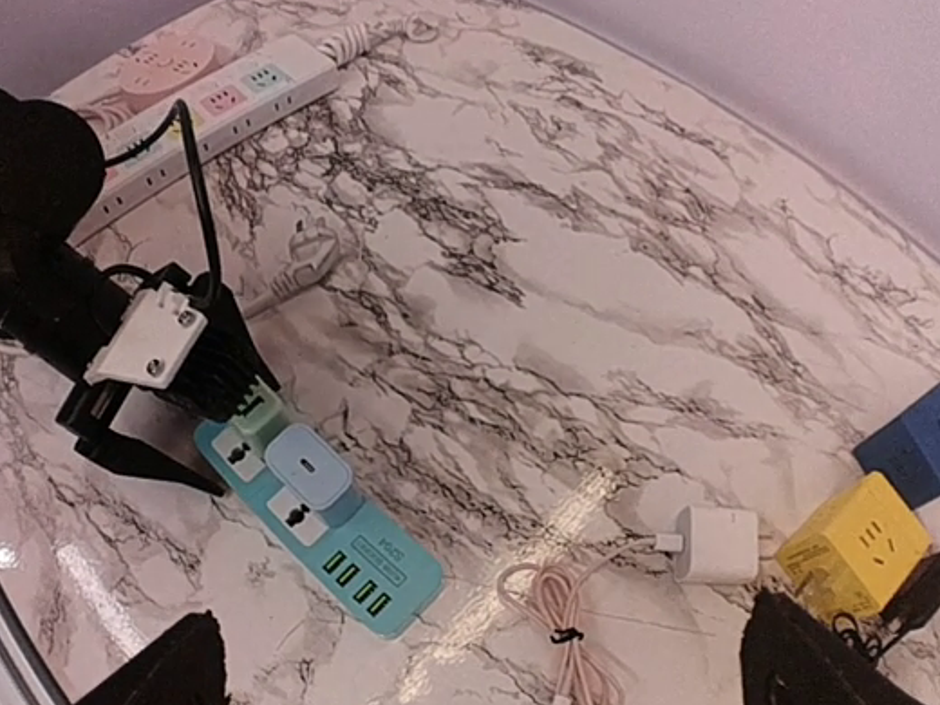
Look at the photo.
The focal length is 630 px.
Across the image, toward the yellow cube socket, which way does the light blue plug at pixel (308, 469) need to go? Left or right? right
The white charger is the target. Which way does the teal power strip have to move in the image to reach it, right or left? right
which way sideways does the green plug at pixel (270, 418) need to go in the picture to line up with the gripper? right
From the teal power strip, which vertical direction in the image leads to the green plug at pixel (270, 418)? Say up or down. up
